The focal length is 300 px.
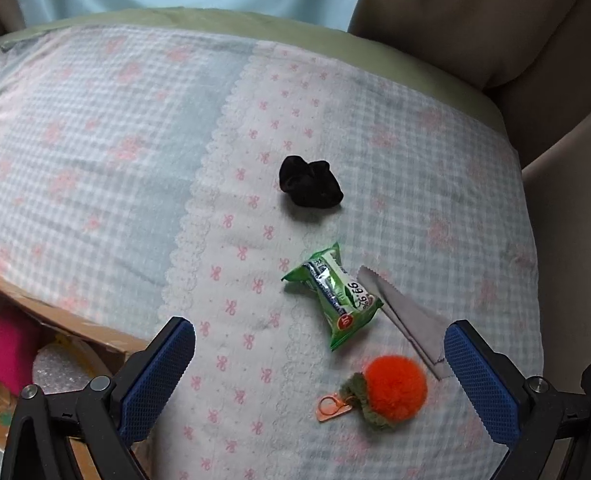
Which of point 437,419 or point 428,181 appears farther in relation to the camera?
point 428,181

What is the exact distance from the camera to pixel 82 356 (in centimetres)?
25.0

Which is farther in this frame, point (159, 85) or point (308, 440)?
point (159, 85)

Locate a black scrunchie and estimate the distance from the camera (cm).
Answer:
[311, 181], 32.1 cm

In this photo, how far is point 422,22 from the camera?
0.43 meters

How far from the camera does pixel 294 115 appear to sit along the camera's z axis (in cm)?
39.3

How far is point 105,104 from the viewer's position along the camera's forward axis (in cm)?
36.1

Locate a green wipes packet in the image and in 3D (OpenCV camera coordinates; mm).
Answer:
(338,301), at (39, 57, 271)

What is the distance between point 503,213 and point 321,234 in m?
0.31

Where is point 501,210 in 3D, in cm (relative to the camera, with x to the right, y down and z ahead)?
(33.2, -4.7, 39.9)

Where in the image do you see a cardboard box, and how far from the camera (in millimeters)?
(79, 332), 187 millimeters

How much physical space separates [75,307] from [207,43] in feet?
1.48

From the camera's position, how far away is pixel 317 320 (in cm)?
31.6

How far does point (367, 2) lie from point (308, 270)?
552 millimetres

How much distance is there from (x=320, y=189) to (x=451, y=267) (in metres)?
0.20

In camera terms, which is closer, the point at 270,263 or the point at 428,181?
the point at 270,263

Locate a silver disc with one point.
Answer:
(62, 369)

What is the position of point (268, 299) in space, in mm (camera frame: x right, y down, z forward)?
(-30, 64, 317)

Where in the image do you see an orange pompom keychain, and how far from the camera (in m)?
(391, 394), 0.245 m

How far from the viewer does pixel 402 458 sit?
0.27m

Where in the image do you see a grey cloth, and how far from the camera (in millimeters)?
(413,323), 323 millimeters

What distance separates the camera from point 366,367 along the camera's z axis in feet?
0.99

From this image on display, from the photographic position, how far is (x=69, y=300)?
277 mm
